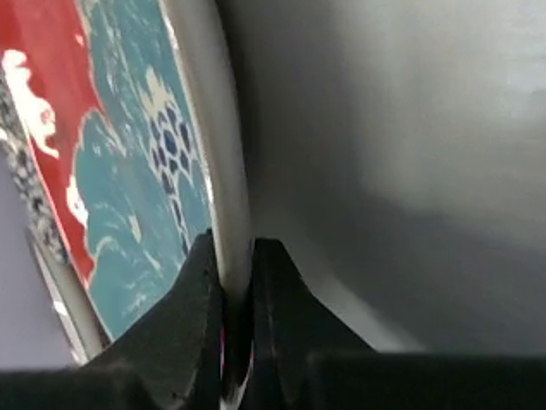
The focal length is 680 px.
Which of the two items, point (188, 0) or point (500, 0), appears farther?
point (188, 0)

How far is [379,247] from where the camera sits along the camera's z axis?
125 mm

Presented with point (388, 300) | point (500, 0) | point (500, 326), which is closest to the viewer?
point (500, 0)

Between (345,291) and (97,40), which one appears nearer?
(345,291)

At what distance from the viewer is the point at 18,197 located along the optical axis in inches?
36.01

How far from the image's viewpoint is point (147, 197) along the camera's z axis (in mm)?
200

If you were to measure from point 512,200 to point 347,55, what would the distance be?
36mm

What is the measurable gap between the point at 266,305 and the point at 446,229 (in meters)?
0.030

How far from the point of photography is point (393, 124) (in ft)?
0.348

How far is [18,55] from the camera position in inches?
10.12

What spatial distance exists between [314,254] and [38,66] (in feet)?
0.497

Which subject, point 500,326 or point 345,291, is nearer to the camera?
point 500,326

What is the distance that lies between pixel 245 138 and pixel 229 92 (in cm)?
4.0

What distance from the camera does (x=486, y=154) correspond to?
9.1cm

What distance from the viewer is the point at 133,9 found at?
15.5cm

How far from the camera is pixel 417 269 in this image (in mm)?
117

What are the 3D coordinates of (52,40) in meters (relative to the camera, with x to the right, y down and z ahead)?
(-0.076, -0.057, 0.227)

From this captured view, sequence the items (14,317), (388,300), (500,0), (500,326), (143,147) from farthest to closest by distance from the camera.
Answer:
(14,317)
(143,147)
(388,300)
(500,326)
(500,0)

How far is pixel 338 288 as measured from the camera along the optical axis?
147mm

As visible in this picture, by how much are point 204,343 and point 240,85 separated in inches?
2.88

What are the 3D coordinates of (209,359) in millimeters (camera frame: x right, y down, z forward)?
(-8, 19, 85)

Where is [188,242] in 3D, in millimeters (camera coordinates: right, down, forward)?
(-22, 9, 177)

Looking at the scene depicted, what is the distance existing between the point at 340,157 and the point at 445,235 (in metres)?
0.026
